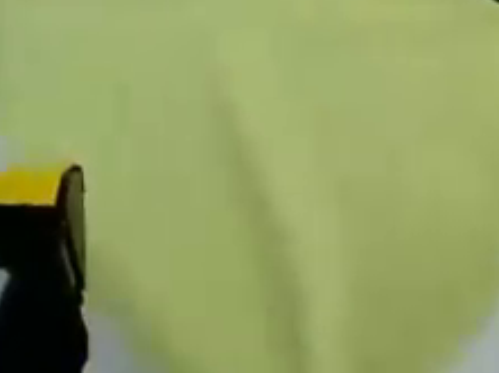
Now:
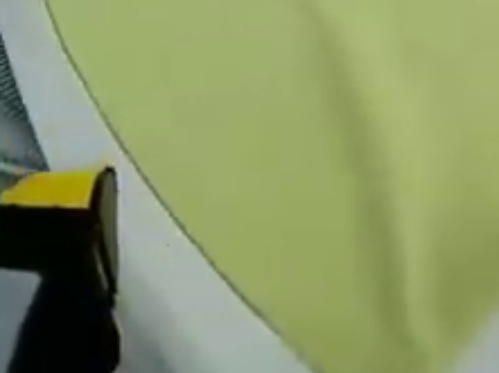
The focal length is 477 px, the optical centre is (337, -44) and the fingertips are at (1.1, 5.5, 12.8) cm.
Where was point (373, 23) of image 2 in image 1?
[282, 112]
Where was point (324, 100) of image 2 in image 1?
[234, 196]
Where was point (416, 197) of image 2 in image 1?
[324, 305]
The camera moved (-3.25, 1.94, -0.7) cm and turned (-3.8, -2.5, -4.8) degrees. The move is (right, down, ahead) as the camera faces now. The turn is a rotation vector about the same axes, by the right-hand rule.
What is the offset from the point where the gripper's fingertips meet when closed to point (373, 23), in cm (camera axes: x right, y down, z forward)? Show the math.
Match in image 1: (282, 112)
Lens distortion: small
Without the rotation = (282, 112) rotated by (3.8, 2.5, 4.8) degrees = (293, 73)
Shift in x = 293 - 373 = -80 px
Pixels from centre = 293 - 337 = -44 px
Depth = (focal length × move right - pixels from centre × move ahead) / shift = (477 × (-3.25) - (-44) × (-0.7)) / (-80) = (-1550.25 - 30.8) / (-80) = -1581.05 / (-80) = 19.8 cm
Right of the camera = (x - centre x) × depth / focal length = (373 - 337) × 19.8 / 477 = 1.5 cm
Down from the camera = (y - centre y) × depth / focal length = (23 - (-44)) × 19.8 / 477 = 2.8 cm
From the fingertips = (right, down, depth) - fingertips = (1.5, 2.8, 19.8) - (1.1, 5.5, 12.8) = (0.4, -2.7, 7.0) cm
Is that point where the fingertips would close? no
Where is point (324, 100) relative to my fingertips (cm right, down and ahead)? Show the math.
Match in image 1: (234, 196)
Lens distortion: too large to triangulate
Depth ≈ 16.8 cm
Right of the camera ≈ -0.5 cm
Down from the camera ≈ 5.3 cm
From the fingertips = (right, down, depth) - fingertips = (-0.5, 5.3, 16.8) - (1.1, 5.5, 12.8) = (-1.6, -0.2, 4.0) cm
Is that point where the fingertips would close? no
